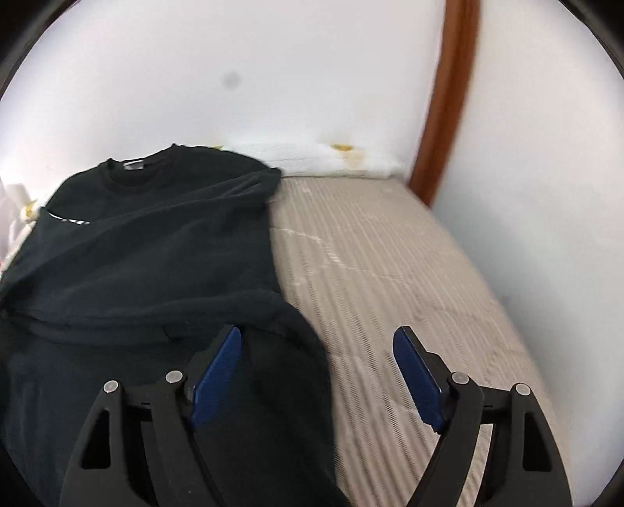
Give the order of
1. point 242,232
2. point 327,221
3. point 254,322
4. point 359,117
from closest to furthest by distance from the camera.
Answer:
1. point 254,322
2. point 242,232
3. point 327,221
4. point 359,117

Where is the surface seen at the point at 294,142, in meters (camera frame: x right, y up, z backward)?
(-0.041, 0.228, -0.410)

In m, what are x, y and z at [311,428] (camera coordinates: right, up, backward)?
(-0.003, -0.103, -0.129)

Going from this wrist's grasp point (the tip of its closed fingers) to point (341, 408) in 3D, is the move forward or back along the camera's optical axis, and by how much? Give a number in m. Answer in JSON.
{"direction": "forward", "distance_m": 0.025}

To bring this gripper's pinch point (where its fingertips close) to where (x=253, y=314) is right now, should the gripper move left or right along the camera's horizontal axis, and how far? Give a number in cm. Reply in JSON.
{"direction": "left", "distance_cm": 4.9}

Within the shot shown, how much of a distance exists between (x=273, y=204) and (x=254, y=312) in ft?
0.592

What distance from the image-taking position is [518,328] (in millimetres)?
311

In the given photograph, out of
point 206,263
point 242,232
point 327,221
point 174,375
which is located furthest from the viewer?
point 327,221

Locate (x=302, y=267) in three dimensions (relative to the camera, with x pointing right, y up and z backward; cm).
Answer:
(-1.5, -0.2, -24.3)

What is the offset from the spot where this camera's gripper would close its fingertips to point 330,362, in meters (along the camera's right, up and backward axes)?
(0.009, -0.039, -0.049)

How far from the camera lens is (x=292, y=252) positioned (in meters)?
0.255

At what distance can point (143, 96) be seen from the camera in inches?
10.19

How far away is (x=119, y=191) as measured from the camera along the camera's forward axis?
282 mm

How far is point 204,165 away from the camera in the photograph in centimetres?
32.2

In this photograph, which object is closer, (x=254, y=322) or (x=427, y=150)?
(x=254, y=322)

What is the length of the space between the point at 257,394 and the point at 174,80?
0.457m

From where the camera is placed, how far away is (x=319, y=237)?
279mm

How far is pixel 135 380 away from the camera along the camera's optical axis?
0.127 meters

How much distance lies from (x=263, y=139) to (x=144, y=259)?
0.305 m

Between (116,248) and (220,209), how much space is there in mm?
128

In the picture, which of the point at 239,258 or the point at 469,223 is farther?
the point at 469,223

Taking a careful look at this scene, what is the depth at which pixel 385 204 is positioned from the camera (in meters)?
0.359

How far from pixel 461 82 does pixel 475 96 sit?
45 mm

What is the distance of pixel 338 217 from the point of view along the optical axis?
12.29 inches

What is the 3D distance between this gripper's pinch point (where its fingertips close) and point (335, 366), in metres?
0.064

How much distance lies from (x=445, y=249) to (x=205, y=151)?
0.386m

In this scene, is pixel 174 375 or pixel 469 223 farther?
pixel 469 223
